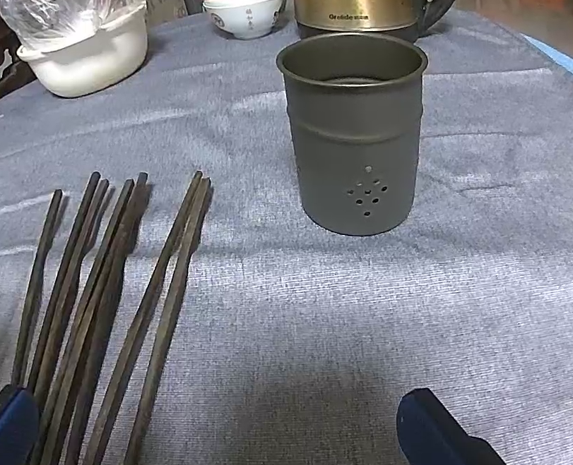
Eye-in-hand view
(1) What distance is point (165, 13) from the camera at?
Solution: 2103 mm
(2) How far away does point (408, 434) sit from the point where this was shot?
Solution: 100 mm
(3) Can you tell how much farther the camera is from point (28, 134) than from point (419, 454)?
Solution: 342 mm
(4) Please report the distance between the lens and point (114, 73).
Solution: 481 mm
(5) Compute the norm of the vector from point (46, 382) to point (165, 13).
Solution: 2352 mm
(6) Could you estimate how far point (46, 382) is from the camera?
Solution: 201 mm
